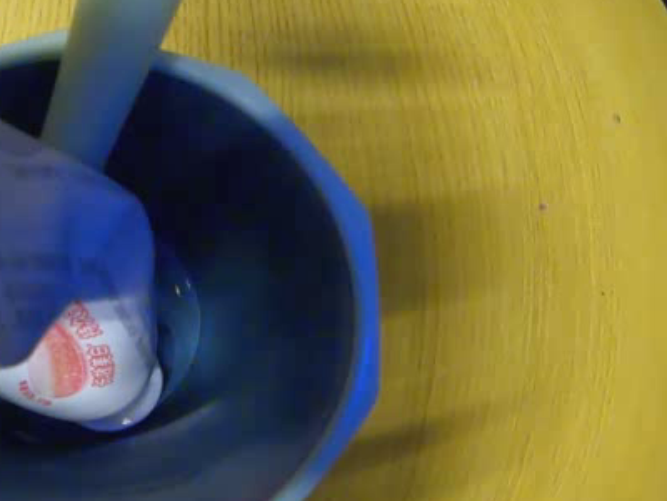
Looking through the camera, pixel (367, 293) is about 0.07 meters away.
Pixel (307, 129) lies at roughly 0.18 meters from the camera.
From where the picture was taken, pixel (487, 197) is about 0.21 meters away.
